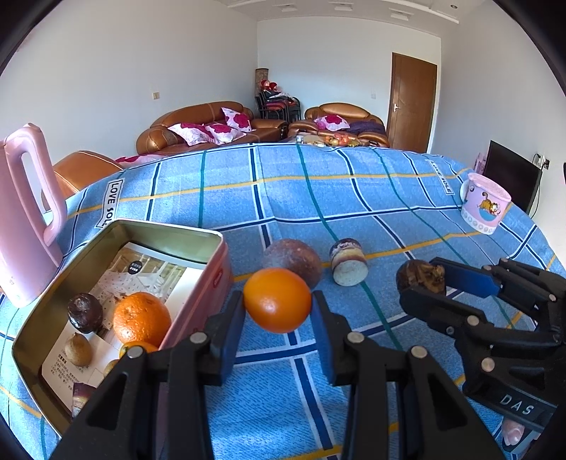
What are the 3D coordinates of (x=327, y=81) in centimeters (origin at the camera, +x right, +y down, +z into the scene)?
(92.7, -292.9, 307.3)

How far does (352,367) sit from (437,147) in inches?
171.12

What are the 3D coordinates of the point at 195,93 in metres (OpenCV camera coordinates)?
(-1.123, -2.040, 2.297)

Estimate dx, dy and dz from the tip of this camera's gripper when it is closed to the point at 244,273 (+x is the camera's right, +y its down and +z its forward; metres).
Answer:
(-0.030, -0.006, 0.068)

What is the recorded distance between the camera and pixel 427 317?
90 mm

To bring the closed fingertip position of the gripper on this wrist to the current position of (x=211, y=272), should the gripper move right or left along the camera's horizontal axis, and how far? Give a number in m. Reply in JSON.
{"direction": "left", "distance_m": 0.046}

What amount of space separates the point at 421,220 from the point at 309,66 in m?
4.23

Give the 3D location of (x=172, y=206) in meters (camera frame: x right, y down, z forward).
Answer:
(-0.143, -0.050, 0.271)

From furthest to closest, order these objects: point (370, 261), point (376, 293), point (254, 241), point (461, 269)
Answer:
point (254, 241) > point (370, 261) > point (376, 293) > point (461, 269)

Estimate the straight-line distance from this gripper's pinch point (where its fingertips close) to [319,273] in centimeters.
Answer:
4.8

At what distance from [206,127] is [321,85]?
98.48 inches

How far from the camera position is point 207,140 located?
6.268ft

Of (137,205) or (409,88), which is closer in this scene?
(137,205)

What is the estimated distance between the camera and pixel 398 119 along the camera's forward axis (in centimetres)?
303.6

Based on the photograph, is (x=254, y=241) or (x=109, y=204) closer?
(x=254, y=241)

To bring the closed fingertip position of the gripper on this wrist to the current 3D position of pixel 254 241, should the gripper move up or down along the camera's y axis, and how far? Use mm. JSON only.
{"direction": "up", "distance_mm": 35}

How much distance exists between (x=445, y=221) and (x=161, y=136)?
2.34 m

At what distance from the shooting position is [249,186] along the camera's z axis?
11.81 inches

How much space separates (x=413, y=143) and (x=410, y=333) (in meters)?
4.36

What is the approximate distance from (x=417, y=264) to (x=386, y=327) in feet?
0.21

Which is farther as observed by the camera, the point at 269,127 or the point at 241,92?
the point at 241,92

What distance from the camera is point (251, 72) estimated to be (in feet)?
10.35

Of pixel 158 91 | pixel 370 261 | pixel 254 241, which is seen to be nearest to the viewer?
pixel 370 261

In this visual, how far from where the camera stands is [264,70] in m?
3.26

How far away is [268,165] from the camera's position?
31.3 centimetres

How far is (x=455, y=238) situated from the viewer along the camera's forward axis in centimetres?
23.3

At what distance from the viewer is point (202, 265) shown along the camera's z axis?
20.2 centimetres
